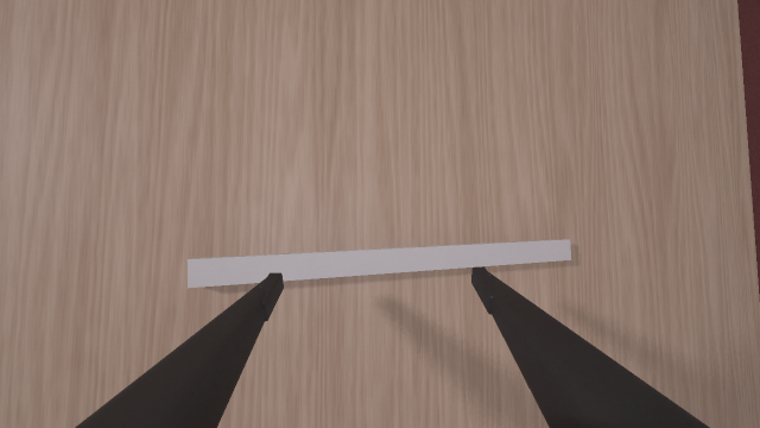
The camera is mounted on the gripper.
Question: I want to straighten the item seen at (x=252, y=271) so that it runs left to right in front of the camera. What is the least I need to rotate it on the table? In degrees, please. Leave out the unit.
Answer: 2

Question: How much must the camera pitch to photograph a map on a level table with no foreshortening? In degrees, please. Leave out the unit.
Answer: 15

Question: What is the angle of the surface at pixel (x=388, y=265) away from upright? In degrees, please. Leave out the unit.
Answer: 90

